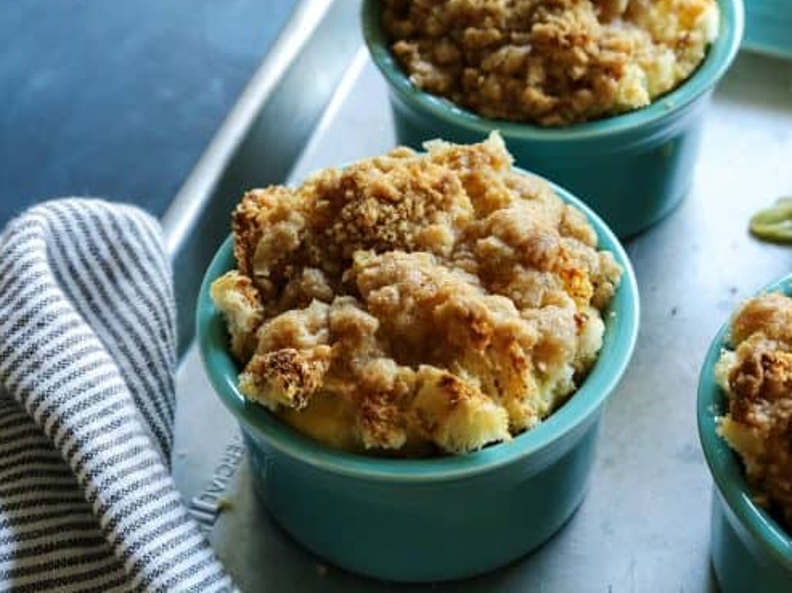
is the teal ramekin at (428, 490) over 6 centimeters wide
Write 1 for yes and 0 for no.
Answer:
1
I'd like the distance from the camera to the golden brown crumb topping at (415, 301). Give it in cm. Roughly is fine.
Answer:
46 centimeters
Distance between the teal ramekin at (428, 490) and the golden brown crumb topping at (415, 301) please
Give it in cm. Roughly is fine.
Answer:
4 centimeters
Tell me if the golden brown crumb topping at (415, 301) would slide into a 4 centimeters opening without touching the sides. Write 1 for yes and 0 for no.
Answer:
0
